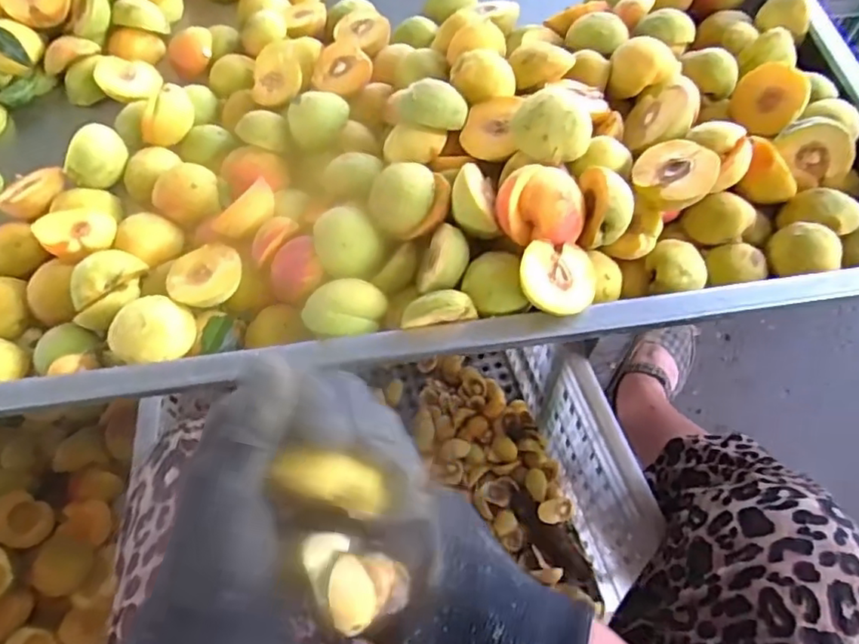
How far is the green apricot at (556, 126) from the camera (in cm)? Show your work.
Edges: (510, 125), (592, 125)
Actual size ≈ 6.7 cm
Size in the image = 592 - 510 = 82 px
Focal length ≈ 600 px
Depth = focal length × actual size / size in the image = 600 × 6.7 / 82 = 49.0 cm
